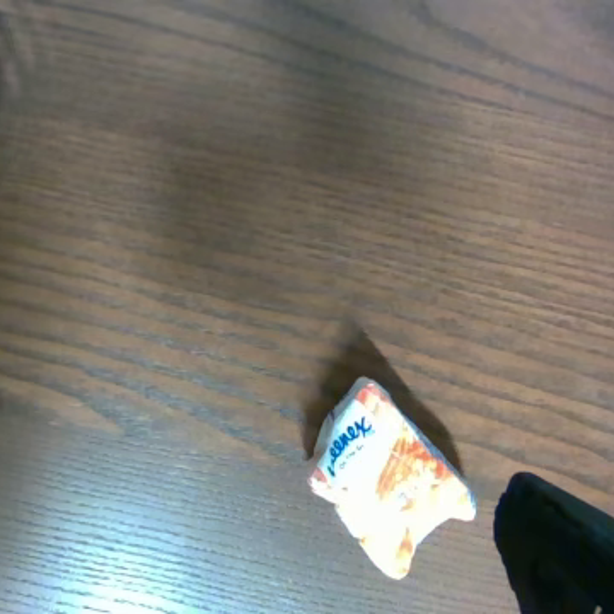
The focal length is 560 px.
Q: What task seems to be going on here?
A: It looks like a gripper may be about to pick up the small packet from the wooden surface, or has just put it down.
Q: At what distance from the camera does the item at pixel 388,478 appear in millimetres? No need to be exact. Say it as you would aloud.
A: two hundred fifteen millimetres
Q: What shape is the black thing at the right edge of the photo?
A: The part in view has a rounded, blunt tip.
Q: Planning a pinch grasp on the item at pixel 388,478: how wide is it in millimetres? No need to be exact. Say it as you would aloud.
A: sixty-one millimetres
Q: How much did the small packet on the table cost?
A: The photo doesn't show a price, so I can't tell what it cost.
